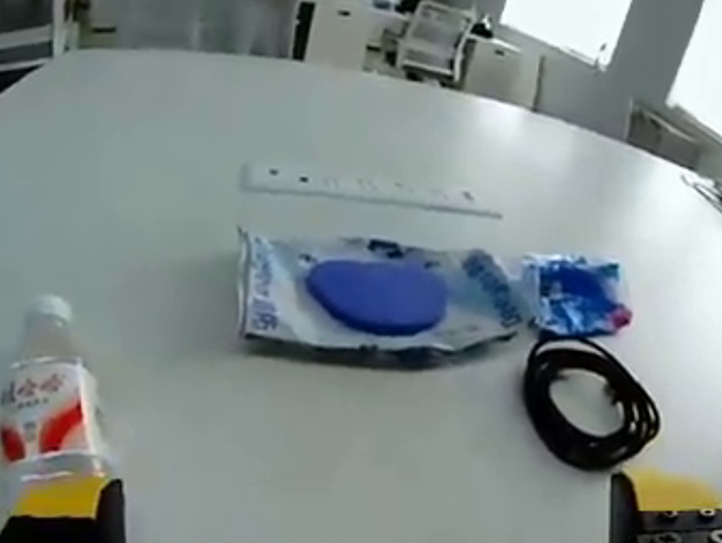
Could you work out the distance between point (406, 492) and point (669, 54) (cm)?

303.7

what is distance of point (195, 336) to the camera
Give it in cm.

26.9

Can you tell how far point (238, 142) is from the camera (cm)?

50.9

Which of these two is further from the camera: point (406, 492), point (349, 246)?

point (349, 246)

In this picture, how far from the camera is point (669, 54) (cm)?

208.0

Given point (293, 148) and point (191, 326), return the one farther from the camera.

point (293, 148)

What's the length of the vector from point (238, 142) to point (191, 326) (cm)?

30.3

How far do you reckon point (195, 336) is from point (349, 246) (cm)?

15.2

